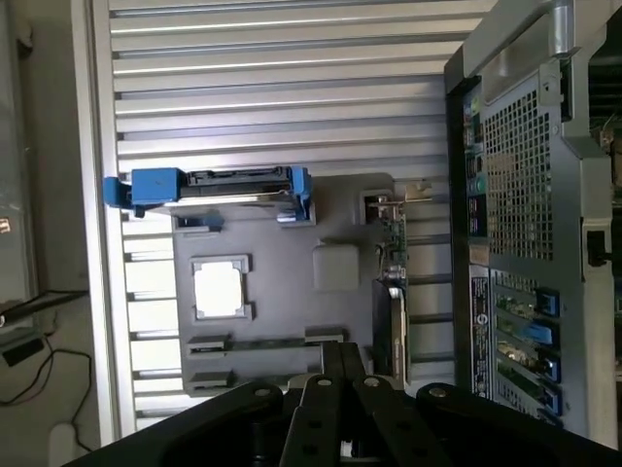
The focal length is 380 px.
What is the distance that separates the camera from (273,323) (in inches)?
14.68

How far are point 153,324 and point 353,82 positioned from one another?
0.314 metres

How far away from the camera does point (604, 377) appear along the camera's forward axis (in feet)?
0.686

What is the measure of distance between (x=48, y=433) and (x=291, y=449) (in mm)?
1582

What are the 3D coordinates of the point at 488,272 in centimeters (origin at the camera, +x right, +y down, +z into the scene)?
(17.0, 3.3, 36.4)

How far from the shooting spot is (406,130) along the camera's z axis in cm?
37.9

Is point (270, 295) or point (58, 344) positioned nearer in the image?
point (270, 295)

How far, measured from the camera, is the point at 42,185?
3.911ft

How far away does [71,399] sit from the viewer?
4.097 ft

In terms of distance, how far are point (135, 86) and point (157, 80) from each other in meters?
0.023

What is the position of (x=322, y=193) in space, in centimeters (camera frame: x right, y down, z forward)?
(1.2, -4.4, 37.3)

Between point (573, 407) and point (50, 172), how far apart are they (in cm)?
140.8

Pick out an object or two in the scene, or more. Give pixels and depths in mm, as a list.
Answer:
- holder [283, 293]: 373 mm
- case wall [515, 195]: 276 mm
- thin dark strip [267, 342]: 371 mm

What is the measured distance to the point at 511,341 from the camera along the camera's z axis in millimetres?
326

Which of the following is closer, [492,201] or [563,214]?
[563,214]

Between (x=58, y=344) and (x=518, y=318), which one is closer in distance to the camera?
(x=518, y=318)

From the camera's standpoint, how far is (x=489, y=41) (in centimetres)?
27.5

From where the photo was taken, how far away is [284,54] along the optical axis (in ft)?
1.244
